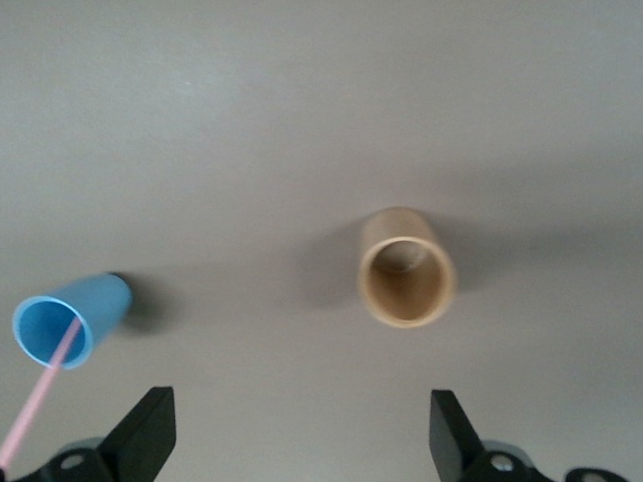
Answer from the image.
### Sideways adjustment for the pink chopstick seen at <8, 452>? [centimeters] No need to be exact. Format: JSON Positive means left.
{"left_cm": 27}

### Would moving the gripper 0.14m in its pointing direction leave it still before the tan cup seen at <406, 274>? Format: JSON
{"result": true}

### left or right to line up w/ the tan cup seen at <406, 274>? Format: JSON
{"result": "right"}

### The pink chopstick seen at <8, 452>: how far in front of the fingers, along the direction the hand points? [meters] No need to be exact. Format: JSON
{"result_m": 0.19}

